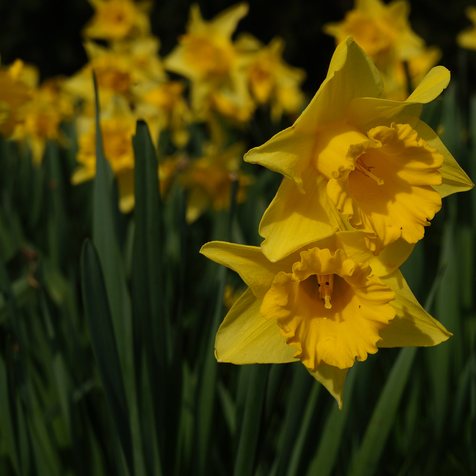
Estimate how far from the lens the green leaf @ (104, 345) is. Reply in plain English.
I'd estimate 0.296 metres.

